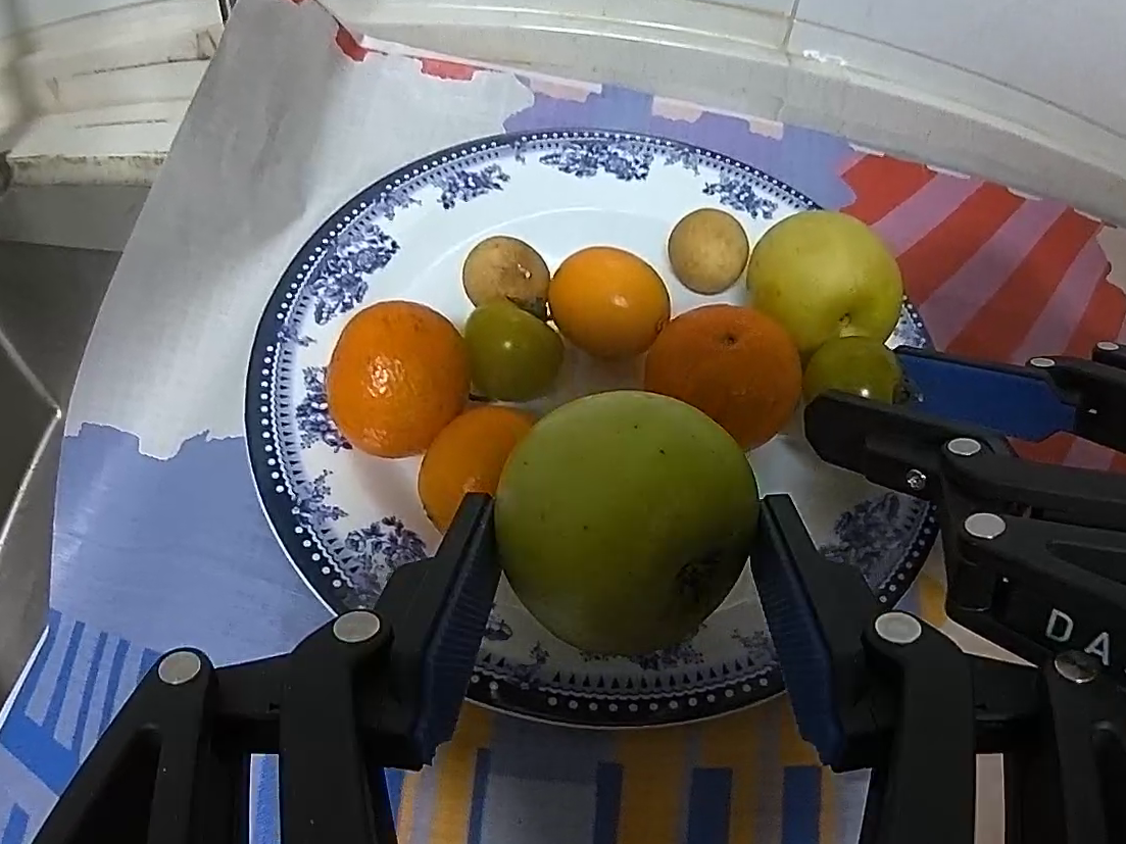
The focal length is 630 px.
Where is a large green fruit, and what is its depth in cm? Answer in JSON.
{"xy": [624, 501], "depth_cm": 9.5}
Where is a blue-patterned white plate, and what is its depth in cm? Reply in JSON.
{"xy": [346, 514], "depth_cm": 14.2}
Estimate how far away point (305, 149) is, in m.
0.22
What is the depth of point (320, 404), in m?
0.16
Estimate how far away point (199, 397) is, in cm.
18.0
